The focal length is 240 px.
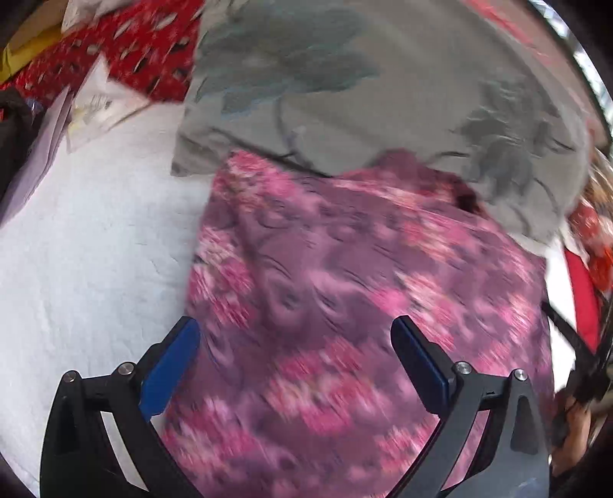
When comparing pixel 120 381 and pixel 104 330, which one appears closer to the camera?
pixel 120 381

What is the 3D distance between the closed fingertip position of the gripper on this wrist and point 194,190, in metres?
0.195

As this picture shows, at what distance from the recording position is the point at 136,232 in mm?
216

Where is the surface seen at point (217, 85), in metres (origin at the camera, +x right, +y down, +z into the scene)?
(-0.082, -0.165, 0.179)

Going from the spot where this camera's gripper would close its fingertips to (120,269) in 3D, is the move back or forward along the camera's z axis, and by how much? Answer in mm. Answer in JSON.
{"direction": "forward", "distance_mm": 68}

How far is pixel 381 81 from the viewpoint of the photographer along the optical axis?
0.597 feet

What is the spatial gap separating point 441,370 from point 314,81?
0.792ft

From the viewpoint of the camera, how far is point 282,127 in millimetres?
214

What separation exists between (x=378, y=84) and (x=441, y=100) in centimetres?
8.1

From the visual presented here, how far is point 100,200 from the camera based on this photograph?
8.69 inches

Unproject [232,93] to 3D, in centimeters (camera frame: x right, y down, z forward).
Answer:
(-6.6, -15.7, 18.6)

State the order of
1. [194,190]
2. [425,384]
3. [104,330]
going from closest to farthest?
[425,384]
[104,330]
[194,190]

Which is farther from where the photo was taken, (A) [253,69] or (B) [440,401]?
(A) [253,69]

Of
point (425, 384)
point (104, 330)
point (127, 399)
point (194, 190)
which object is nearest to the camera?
point (127, 399)

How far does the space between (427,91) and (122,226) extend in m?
0.377

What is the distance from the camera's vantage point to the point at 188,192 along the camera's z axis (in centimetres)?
24.1

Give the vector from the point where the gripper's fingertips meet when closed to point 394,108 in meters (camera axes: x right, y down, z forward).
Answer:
(0.101, -0.189, 0.072)

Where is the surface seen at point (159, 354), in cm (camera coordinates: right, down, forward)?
(-5.4, 3.9, 7.4)

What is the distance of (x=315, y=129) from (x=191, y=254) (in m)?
0.180

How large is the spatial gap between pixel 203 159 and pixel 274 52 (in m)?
0.134

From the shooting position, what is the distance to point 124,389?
0.163 feet

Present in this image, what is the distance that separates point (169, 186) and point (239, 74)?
149 mm

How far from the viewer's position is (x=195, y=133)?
0.672ft

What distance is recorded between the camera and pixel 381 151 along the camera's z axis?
0.780ft

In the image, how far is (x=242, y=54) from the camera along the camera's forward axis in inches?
6.27

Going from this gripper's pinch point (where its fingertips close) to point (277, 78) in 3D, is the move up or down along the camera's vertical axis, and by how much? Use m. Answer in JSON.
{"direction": "up", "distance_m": 0.201}

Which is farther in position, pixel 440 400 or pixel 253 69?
pixel 253 69
